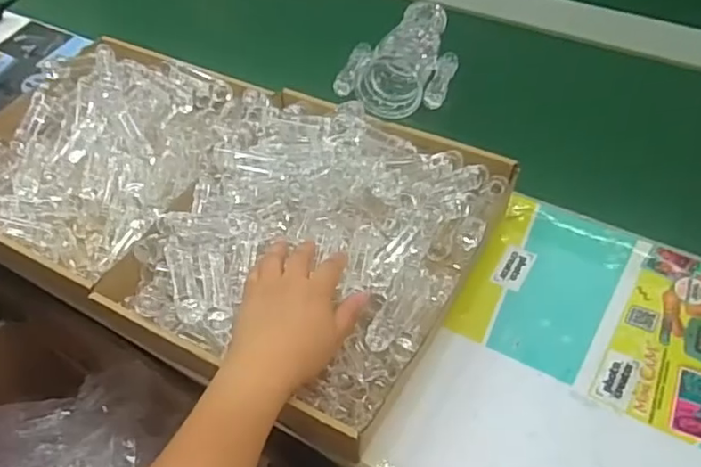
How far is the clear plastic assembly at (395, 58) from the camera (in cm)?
73.2
